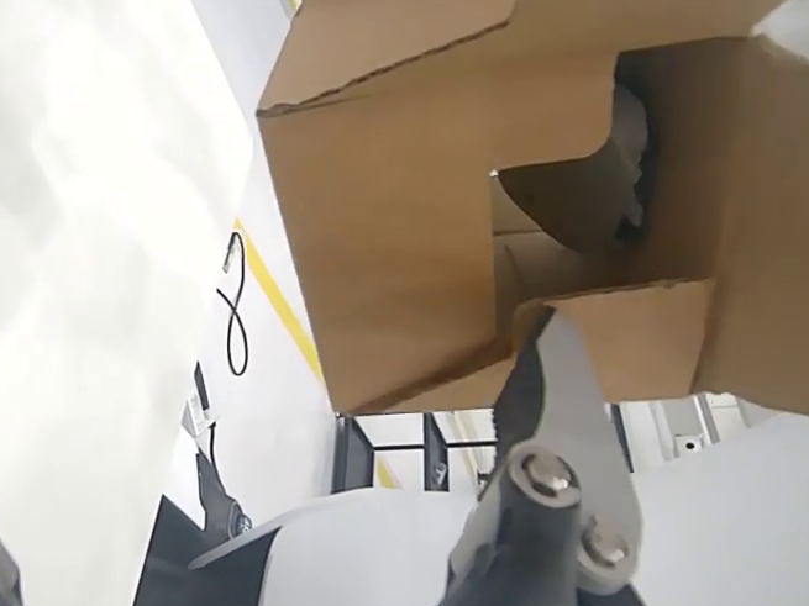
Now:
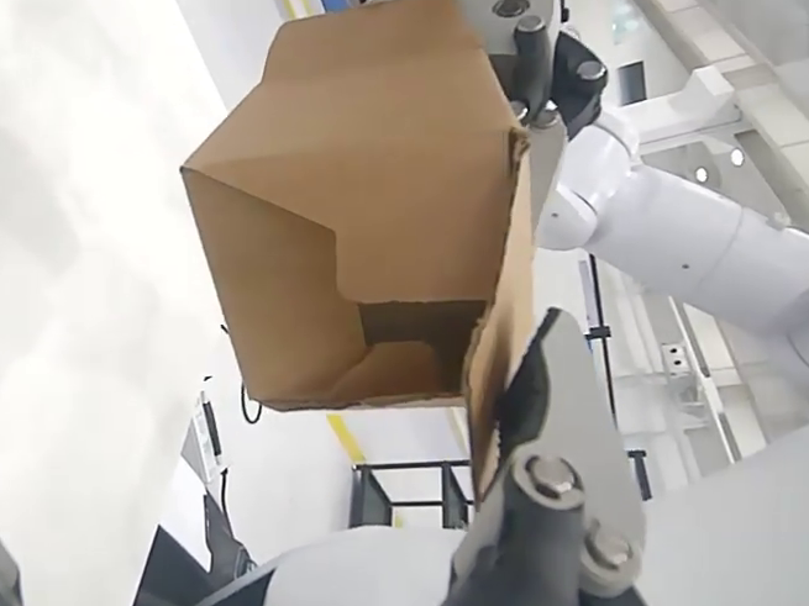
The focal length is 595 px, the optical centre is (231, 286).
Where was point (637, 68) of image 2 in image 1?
hidden
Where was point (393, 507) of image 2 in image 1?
[375, 452]
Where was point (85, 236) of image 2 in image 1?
[71, 197]
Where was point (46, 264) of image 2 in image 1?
[30, 230]
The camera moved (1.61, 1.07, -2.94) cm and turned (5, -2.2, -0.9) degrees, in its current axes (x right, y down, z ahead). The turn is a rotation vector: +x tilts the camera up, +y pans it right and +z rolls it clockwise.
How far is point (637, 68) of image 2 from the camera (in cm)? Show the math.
Match in image 1: hidden, so can't triangulate
Depth ≈ 528.1 cm
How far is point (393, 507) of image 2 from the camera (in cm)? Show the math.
Match in image 1: (375, 452)
Lens distortion: small
Corrected for the turn = (375, 452) rotated by (-5, 2.2, 0.9) degrees = (401, 514)
Disparity in x = 401 − 393 = 8 px, too small to triangulate
Depth ≈ 266.6 cm
